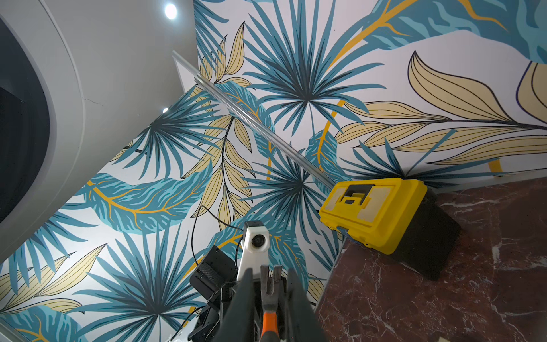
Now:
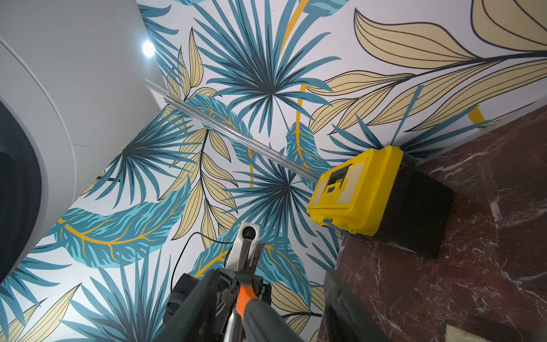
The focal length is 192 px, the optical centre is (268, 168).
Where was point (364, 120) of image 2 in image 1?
[391, 145]
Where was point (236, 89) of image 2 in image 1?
[273, 87]
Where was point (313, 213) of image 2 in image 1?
[325, 216]
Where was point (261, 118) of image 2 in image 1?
[289, 118]
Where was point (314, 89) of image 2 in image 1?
[351, 106]
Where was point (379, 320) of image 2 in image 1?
[375, 320]
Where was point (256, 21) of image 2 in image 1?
[313, 34]
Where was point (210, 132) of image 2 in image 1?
[235, 119]
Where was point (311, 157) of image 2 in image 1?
[328, 162]
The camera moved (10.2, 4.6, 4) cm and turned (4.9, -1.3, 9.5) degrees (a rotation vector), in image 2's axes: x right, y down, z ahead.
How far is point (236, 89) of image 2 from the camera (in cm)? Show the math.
In image 1: (273, 87)
Lens distortion: small, but non-square pixels can throw off triangulation
Depth by eye ≈ 67.4 cm
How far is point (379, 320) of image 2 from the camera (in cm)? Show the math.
In image 1: (375, 320)
Lens distortion: small, but non-square pixels can throw off triangulation
Depth by eye ≈ 41.2 cm
